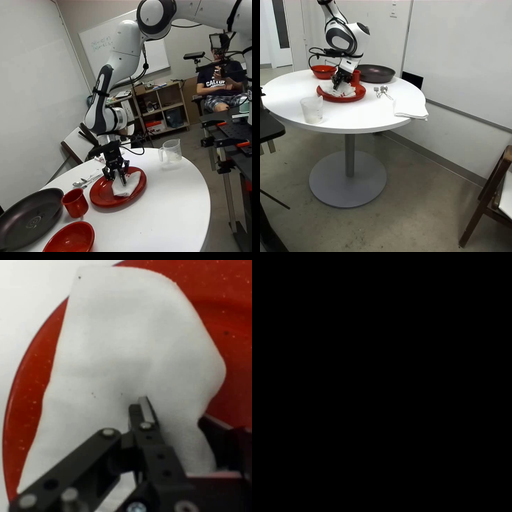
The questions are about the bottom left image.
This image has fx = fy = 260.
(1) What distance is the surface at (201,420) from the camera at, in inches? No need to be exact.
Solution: About 6 inches.
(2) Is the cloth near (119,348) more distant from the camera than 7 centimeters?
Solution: yes
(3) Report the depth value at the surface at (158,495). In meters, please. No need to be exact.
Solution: Its depth is about 0.08 meters.
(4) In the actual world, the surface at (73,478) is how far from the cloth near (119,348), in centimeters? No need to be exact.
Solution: Roughly 9 centimeters in a straight line.
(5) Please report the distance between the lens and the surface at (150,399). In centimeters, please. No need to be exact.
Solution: Around 15 centimeters.
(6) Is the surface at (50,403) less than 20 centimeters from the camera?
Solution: yes
